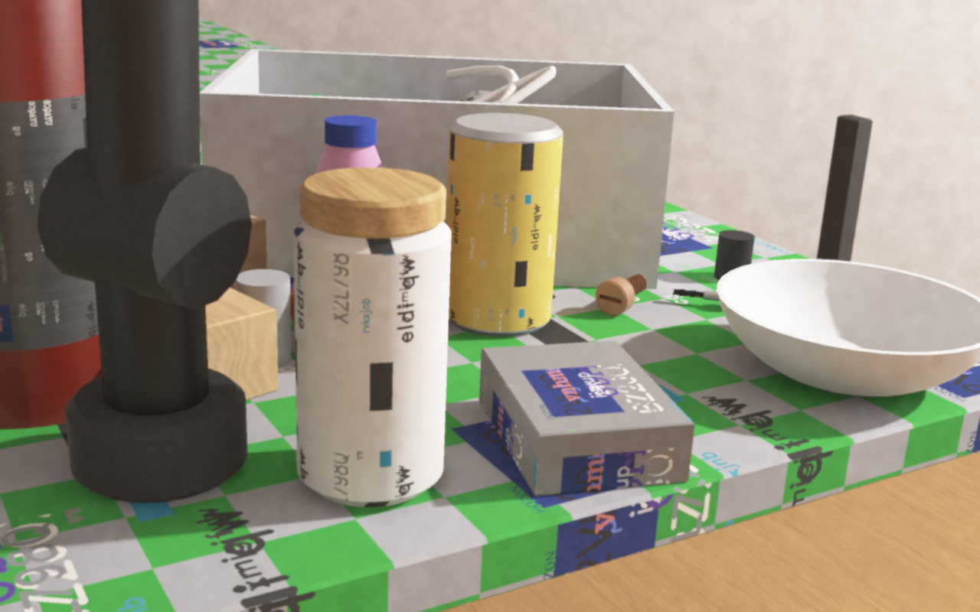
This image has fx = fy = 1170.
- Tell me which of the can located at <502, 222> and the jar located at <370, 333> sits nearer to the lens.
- From the camera's viewpoint, the closer of the can located at <502, 222> and the jar located at <370, 333> is the jar.
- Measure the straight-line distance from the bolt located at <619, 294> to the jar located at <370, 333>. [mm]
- A string stretched from the bolt located at <619, 294> to the jar located at <370, 333> would measure 289 millimeters.
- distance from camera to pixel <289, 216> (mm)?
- The z-distance from the camera to pixel <289, 216> is 761 millimeters.
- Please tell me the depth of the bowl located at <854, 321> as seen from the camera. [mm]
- The distance between the lens and the bowl located at <854, 321> is 707 millimeters.
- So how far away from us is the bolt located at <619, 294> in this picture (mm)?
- The distance between the lens and the bolt located at <619, 294> is 723 millimeters.
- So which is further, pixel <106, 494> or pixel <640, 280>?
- From the camera's viewpoint, the farther of pixel <106, 494> and pixel <640, 280> is pixel <640, 280>.
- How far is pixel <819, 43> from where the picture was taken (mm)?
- The camera depth at pixel <819, 43> is 2798 millimeters.
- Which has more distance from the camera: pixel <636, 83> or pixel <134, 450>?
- Ranking pixel <134, 450> and pixel <636, 83> by depth, the farther comes out as pixel <636, 83>.
